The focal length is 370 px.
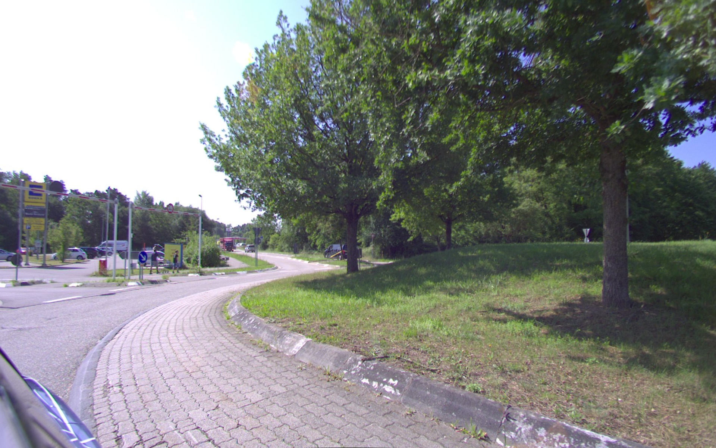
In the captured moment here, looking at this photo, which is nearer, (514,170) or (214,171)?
(514,170)

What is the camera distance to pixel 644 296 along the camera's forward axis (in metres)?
5.51

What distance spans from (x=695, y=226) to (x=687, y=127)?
6347cm

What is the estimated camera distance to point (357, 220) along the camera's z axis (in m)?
13.7

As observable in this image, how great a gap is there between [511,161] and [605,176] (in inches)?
93.6

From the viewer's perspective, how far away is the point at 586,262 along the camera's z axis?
799 cm

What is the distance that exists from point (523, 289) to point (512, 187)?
567 inches

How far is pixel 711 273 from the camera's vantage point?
20.6ft

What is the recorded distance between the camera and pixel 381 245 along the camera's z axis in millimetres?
43542

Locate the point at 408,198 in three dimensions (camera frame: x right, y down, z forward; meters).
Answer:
(2.03, -0.84, 13.48)

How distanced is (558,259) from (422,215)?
33.8 ft

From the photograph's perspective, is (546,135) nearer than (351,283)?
Yes

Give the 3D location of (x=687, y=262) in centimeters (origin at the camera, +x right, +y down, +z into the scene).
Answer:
(638, 74, 709)

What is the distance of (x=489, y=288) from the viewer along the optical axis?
723 cm

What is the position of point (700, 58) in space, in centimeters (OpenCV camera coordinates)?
(183, -84, 195)

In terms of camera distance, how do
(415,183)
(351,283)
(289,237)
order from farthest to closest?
(289,237), (415,183), (351,283)

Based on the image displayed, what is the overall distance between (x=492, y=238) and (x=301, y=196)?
3588 cm

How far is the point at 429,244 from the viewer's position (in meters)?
41.6

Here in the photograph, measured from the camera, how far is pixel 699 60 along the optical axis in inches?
75.5

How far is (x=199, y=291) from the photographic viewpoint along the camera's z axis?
13951mm

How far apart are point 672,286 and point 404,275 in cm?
560

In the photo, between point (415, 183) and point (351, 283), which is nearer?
point (351, 283)

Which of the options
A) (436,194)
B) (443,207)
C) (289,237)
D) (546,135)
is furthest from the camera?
(289,237)
